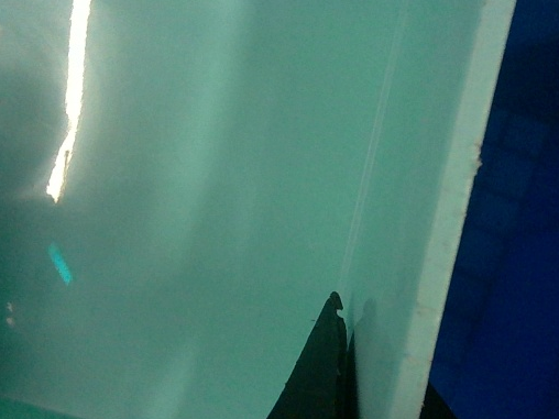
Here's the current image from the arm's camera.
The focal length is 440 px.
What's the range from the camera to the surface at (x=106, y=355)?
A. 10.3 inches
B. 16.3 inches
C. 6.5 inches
C

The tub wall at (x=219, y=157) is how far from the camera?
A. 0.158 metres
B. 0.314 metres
A

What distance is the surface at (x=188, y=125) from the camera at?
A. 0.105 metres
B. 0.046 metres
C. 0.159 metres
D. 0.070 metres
C

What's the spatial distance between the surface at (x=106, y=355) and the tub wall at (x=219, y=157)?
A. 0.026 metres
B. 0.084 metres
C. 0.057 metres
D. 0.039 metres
B

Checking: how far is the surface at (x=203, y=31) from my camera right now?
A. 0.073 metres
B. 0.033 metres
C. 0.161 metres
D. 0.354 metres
C

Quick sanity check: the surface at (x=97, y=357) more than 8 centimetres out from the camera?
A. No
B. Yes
B

